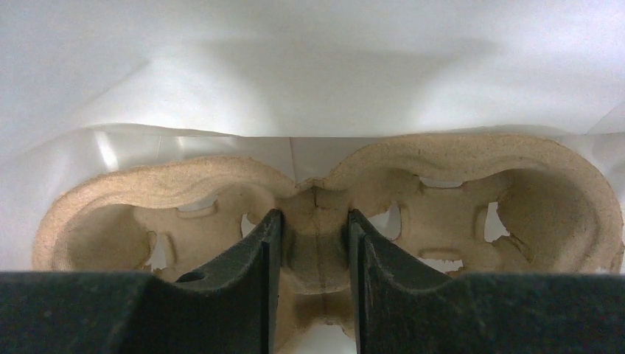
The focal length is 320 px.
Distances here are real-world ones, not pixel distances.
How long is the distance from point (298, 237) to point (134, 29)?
129 mm

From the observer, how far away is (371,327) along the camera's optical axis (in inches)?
3.48

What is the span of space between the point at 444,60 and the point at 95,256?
0.193 meters

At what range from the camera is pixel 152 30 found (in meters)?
0.154

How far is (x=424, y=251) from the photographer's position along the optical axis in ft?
0.555

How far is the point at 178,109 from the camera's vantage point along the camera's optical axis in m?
0.170

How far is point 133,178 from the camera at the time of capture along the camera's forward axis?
13.9 centimetres

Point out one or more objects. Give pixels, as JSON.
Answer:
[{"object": "brown pulp carrier", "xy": [457, 184]}]

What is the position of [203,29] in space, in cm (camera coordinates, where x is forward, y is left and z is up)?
(15.4, 5.6, 7.4)

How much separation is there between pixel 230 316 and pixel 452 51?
0.482 feet

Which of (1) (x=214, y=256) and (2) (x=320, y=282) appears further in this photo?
(1) (x=214, y=256)

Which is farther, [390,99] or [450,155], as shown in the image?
[390,99]

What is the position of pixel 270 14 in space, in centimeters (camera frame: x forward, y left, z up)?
(14.5, 2.2, 7.6)

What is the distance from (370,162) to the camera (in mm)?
135

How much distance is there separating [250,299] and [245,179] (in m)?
0.069

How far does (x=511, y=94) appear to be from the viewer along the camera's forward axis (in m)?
0.153

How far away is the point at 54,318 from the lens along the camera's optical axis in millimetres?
31
